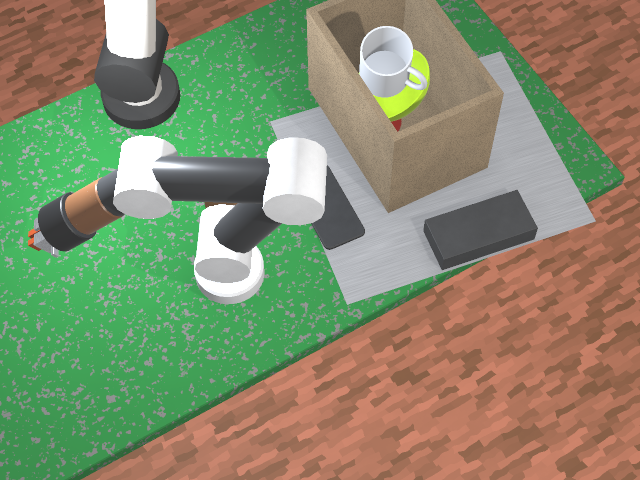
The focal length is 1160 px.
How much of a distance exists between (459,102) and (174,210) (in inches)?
20.68

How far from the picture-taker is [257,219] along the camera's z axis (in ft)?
5.623

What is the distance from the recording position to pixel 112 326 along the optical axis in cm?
189.2

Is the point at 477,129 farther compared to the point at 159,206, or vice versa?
the point at 477,129

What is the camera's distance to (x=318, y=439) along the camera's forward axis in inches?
99.18

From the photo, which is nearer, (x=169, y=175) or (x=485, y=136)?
(x=169, y=175)

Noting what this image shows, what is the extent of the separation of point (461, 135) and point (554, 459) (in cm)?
92.3

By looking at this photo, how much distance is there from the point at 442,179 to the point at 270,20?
487 mm

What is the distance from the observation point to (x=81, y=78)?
300.1 centimetres

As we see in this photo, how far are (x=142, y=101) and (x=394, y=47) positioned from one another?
44.9 centimetres

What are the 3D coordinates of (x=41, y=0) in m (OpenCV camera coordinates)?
(-0.753, -0.648, 3.130)

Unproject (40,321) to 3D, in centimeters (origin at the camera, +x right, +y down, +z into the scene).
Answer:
(-45.8, 13.4, 189.7)

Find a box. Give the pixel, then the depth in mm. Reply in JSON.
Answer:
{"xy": [480, 229], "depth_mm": 1929}

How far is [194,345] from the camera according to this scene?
73.78 inches

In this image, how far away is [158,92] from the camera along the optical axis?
2069 millimetres

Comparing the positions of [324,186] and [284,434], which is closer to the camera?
[324,186]

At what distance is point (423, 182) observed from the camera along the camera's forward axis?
6.435 ft

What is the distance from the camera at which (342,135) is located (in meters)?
2.048
